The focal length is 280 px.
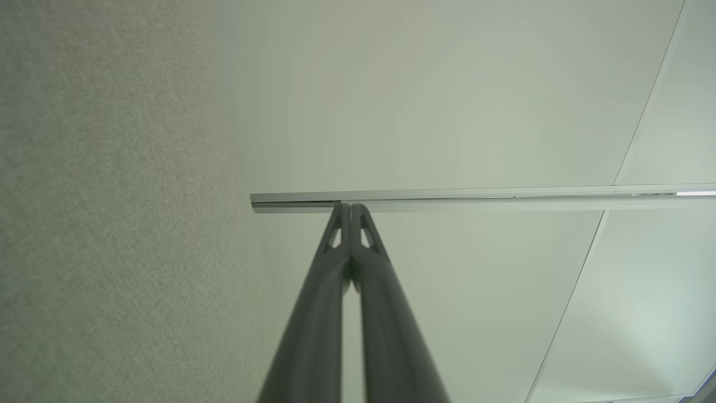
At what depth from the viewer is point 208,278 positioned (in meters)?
0.279

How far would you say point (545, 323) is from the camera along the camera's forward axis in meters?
0.907

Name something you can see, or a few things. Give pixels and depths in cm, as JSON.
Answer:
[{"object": "metal rail", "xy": [475, 197], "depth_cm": 76.7}]

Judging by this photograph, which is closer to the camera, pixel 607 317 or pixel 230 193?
pixel 230 193

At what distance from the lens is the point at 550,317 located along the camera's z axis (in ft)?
2.935

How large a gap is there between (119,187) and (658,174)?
1052 millimetres

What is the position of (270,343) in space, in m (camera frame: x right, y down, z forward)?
(-0.146, 0.253, 0.452)

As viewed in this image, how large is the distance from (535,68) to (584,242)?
542 mm

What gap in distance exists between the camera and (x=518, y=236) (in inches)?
32.08

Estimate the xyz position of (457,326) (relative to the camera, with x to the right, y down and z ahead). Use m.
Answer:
(0.341, 0.467, 0.945)

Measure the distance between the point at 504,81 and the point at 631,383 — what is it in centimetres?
128.2

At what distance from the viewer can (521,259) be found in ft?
2.782

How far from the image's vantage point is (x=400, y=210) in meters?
0.776

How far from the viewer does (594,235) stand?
0.784 m

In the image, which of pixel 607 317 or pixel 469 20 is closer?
pixel 469 20

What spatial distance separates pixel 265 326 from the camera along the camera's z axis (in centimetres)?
43.5

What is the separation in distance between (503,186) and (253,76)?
69.4 centimetres
